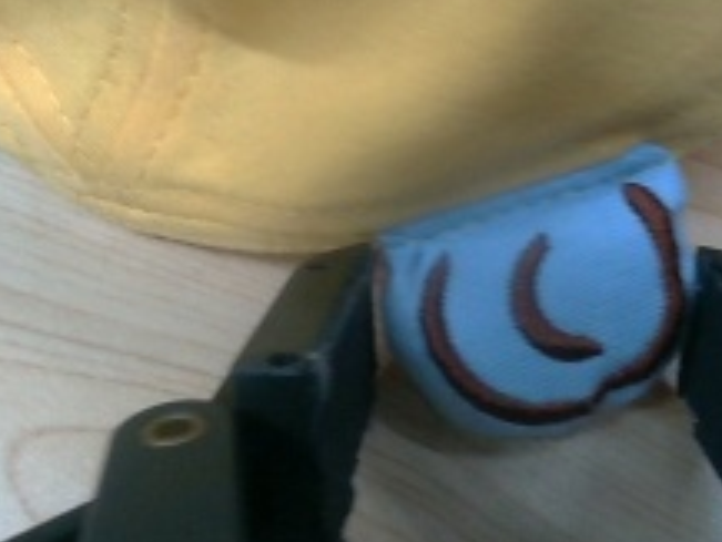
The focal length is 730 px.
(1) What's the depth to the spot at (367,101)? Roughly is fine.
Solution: ~9 cm
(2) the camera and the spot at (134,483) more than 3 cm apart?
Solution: Yep
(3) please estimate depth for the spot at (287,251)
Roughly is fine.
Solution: ~12 cm
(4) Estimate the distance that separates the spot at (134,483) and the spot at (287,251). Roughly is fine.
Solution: ~6 cm
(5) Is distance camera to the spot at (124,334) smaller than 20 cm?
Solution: Yep
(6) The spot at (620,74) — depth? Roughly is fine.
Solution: ~9 cm
